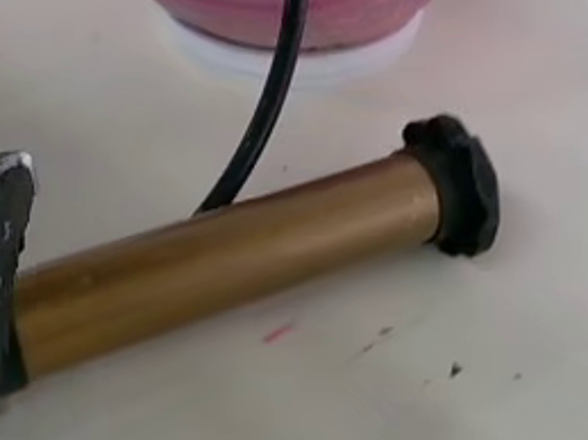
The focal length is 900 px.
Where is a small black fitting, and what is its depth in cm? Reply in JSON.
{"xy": [452, 157], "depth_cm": 27.2}
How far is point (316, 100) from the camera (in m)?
0.35
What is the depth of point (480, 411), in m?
0.23
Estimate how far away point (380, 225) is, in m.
0.26
